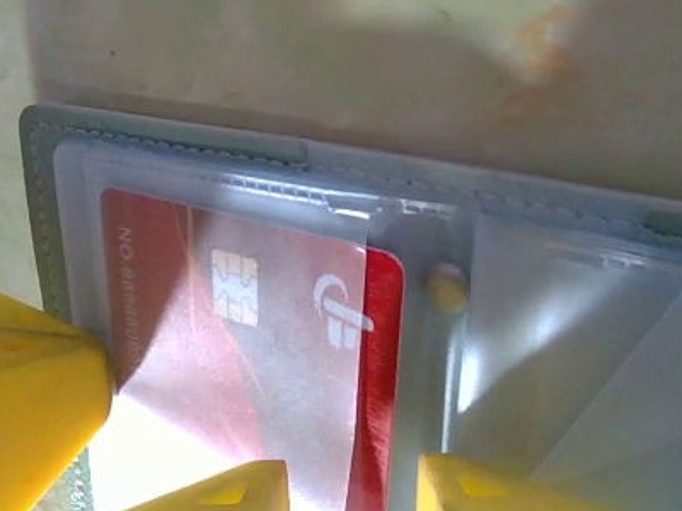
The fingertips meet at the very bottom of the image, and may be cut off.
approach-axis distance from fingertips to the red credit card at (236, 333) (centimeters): 1.7
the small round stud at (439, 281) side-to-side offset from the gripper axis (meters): right 0.011
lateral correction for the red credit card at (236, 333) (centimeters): left 1.8
